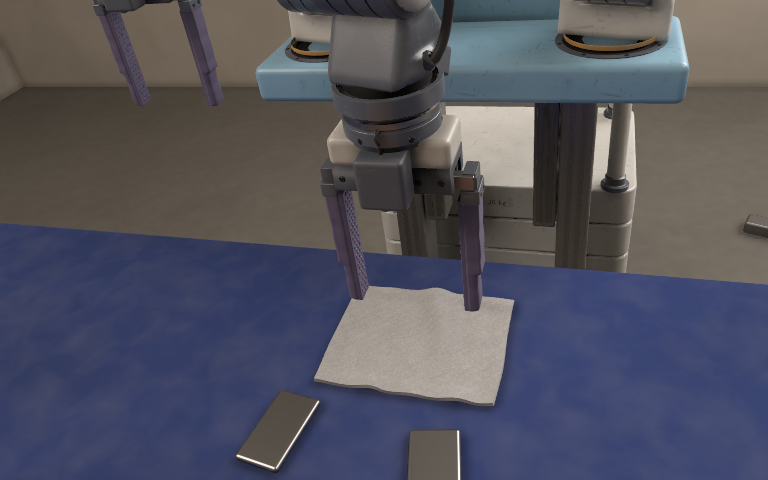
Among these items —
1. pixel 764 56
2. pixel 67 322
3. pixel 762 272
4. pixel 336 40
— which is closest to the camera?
pixel 336 40

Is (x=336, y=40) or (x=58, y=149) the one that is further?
(x=58, y=149)

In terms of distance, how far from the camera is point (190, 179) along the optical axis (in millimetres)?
2751

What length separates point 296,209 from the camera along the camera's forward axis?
2.454m

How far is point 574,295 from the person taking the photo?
760mm

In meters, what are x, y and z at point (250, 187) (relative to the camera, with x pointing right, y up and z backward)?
(-0.546, 0.215, -2.633)

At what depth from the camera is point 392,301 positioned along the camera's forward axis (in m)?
0.785

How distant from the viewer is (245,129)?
3088 mm

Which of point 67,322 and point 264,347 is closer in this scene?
point 264,347

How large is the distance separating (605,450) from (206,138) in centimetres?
276.7

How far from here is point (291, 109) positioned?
10.531ft

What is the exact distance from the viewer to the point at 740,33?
2.688 meters

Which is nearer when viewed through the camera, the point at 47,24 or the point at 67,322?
the point at 67,322

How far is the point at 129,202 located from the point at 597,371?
2380 mm

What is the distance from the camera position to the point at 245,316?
0.802 m

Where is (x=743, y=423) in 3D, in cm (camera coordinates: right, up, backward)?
(33.3, -17.0, -59.5)

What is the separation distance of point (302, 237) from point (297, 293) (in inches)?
58.49

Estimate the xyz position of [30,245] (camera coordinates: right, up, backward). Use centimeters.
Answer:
(-54.9, -0.9, -99.9)

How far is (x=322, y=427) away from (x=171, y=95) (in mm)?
3271

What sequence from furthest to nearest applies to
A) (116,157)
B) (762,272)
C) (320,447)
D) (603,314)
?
(116,157) > (762,272) > (603,314) > (320,447)

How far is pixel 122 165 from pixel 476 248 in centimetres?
281.5

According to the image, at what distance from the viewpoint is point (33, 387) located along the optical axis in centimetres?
74.8

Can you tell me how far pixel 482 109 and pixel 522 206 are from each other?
0.367 meters
